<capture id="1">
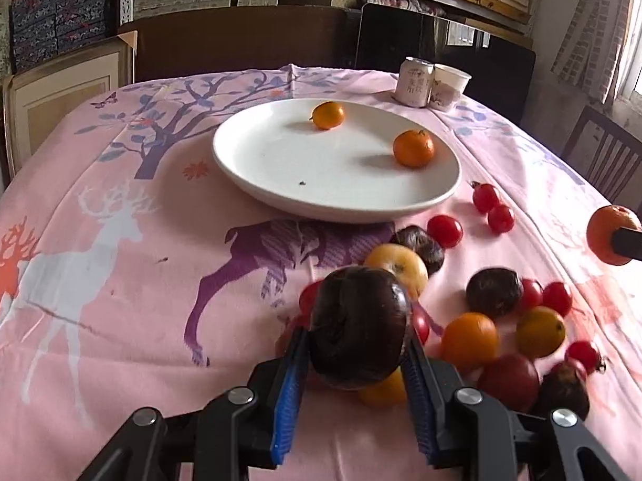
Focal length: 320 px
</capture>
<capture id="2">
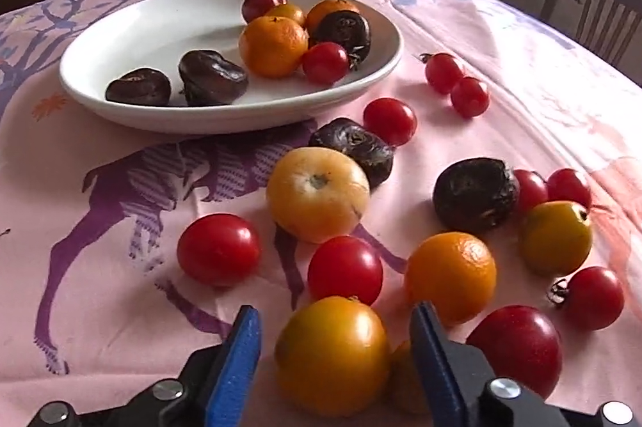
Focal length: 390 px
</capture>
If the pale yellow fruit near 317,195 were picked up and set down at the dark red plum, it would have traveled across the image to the right.
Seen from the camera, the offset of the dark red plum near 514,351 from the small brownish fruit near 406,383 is 4 centimeters right, 1 centimeter up and 0 centimeters back.
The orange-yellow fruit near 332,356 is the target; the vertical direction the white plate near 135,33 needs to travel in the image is down.
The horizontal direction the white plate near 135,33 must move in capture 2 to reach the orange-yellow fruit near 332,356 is right.
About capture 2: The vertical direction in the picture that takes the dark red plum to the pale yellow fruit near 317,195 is up.
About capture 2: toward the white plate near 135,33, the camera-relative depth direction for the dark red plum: farther
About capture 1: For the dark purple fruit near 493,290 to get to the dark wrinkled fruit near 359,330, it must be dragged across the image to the left.
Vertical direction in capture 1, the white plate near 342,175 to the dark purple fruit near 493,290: down.
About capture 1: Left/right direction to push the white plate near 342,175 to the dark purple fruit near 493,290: right.
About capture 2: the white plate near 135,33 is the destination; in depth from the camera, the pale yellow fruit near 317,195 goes farther
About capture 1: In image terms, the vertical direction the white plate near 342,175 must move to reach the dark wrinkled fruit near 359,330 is down.
